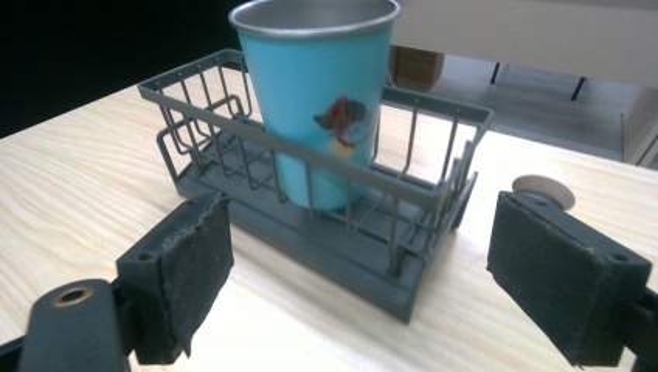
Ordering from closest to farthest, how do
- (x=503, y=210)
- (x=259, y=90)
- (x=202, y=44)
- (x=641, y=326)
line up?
(x=641, y=326), (x=503, y=210), (x=259, y=90), (x=202, y=44)

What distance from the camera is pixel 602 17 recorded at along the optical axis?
1161 mm

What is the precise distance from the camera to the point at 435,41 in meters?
1.51

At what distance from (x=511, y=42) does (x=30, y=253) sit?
62.78 inches

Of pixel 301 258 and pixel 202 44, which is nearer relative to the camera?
pixel 301 258

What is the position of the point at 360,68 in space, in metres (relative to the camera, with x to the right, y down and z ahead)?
(0.015, -0.055, 0.157)

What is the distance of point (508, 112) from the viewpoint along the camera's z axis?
5.854ft

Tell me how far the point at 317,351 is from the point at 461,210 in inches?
5.49

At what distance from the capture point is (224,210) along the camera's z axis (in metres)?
0.09

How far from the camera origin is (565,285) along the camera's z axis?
71 mm

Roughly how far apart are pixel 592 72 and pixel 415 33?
2.340 ft

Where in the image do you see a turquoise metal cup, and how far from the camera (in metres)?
[317, 101], 0.162 metres

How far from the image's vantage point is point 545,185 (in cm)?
30.7

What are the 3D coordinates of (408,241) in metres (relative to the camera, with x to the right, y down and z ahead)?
(0.052, 0.036, 0.217)

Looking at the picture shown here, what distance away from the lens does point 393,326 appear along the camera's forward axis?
0.21 meters

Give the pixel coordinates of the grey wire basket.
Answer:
(435, 211)

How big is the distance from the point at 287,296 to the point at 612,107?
7.393ft

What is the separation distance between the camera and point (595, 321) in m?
0.07

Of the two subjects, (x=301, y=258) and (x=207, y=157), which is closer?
(x=301, y=258)
